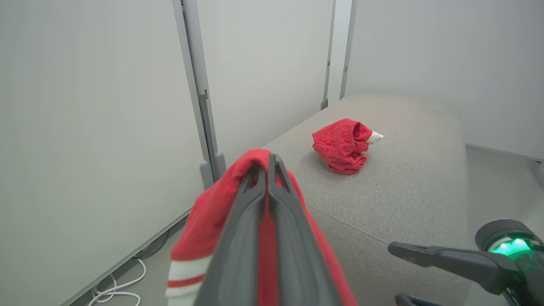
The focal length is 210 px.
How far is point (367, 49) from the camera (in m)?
1.276
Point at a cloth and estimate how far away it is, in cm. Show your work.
Location: (342, 139)
Endpoints: (322, 128), (366, 159)
Size in pixels = sqrt((366 - 322)^2 + (159 - 128)^2) = 54 px
True size ≈ 12.4 cm
Depth = focal length * true size / size in pixels = 210 * 12.4 / 54 = 48.2 cm
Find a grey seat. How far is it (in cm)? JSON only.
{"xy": [397, 202], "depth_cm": 40.9}
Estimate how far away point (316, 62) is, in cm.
132.6
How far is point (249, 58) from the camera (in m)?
0.840
